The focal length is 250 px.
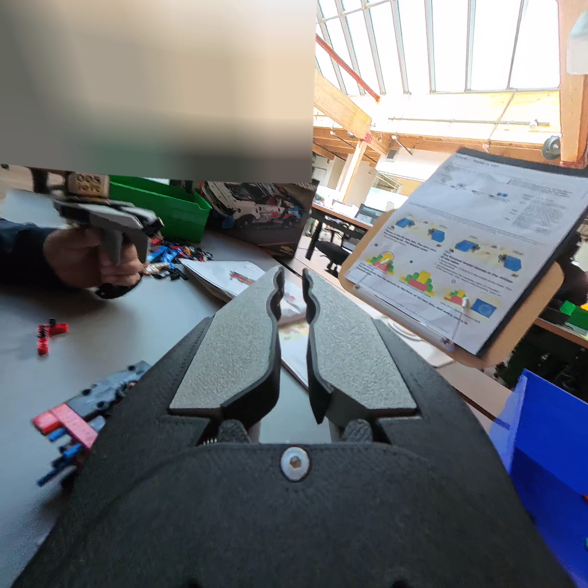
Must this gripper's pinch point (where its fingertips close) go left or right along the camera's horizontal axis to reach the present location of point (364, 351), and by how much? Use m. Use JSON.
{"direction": "right", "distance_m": 0.024}

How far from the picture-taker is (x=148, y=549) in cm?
3.9

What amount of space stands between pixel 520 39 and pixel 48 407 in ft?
22.25

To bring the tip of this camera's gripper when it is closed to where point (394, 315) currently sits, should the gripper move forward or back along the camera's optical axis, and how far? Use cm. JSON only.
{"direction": "forward", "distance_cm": 32.2}

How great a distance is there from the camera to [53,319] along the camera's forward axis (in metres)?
0.26

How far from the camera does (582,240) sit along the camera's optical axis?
4401mm

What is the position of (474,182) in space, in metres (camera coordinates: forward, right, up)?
(0.550, 0.402, 0.249)

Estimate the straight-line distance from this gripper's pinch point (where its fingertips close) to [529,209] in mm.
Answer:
573

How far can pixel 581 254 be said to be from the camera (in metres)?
4.56

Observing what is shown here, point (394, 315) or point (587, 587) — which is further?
point (394, 315)

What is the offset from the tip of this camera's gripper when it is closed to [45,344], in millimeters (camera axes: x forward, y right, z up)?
(89, -243, -63)

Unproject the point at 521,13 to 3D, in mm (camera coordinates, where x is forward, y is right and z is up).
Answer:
(3646, 3365, 4143)

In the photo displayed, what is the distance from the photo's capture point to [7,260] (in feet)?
0.97

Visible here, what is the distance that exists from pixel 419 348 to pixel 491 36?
6.53m

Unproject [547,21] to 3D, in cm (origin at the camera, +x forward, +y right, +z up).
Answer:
(356.5, 366.6, 393.2)

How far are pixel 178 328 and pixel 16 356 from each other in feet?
0.49

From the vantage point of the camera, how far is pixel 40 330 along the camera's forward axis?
0.819 ft

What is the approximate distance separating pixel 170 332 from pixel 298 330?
0.660ft

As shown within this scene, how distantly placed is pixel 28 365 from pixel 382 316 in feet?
2.03

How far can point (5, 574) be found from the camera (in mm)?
126

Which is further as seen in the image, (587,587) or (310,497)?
(587,587)

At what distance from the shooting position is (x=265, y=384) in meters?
0.07

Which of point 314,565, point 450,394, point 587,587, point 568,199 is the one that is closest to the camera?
point 314,565

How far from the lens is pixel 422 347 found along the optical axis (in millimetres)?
544

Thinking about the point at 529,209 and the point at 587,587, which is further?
the point at 529,209

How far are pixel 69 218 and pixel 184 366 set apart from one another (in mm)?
307

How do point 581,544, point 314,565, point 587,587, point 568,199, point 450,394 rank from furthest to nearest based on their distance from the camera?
1. point 568,199
2. point 581,544
3. point 587,587
4. point 450,394
5. point 314,565
